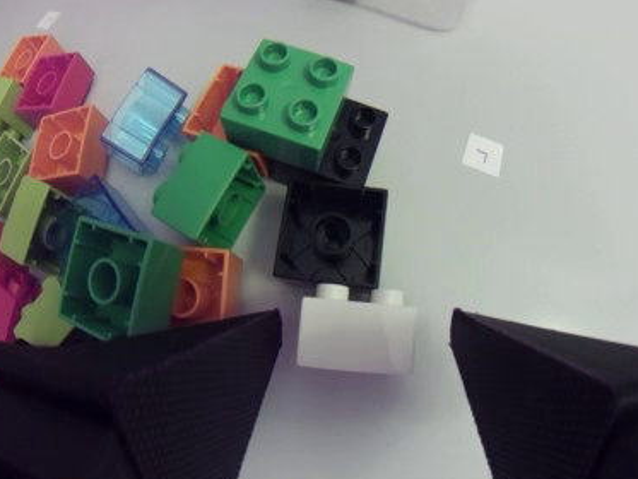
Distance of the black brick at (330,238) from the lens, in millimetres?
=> 121 mm
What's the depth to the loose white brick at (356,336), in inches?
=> 4.0 in
